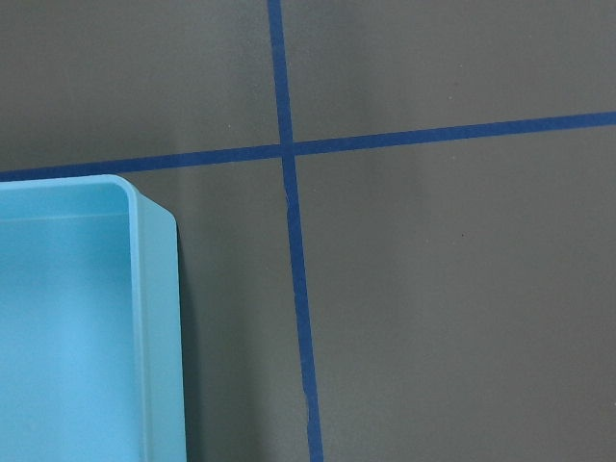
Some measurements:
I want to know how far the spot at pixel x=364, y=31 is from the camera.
The photo places the spot at pixel x=364, y=31 at a depth of 35.2 centimeters.
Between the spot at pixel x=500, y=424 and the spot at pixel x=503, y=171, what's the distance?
Taking depth into account, the spot at pixel x=500, y=424 and the spot at pixel x=503, y=171 are 19.5 centimeters apart.
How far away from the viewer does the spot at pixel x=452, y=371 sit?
The spot at pixel x=452, y=371 lies at roughly 34.0 centimeters from the camera.
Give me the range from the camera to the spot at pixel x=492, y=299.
Seen from the camera, the spot at pixel x=492, y=299 lies at a depth of 34.3 centimeters.
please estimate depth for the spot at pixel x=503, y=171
The camera sees the spot at pixel x=503, y=171 at a depth of 34.7 centimeters.
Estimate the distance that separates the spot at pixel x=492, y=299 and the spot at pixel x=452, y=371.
The 3D distance between the spot at pixel x=492, y=299 and the spot at pixel x=452, y=371 comes to 6.3 centimeters.
